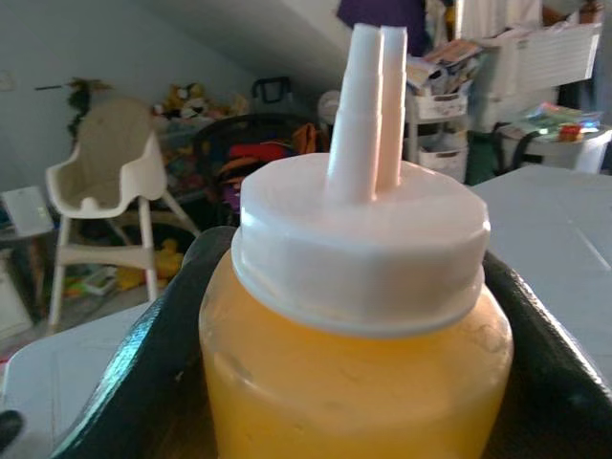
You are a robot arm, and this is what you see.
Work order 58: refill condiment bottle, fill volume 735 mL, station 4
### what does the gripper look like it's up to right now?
It seems to be picking up or holding a squeeze bottle over a table.

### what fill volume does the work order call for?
The work order calls for 735 mL.

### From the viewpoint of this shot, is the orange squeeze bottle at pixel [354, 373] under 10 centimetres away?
yep

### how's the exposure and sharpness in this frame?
Dim and backlit, a bit soft

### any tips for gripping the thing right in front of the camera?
Grip gently, keep it upright

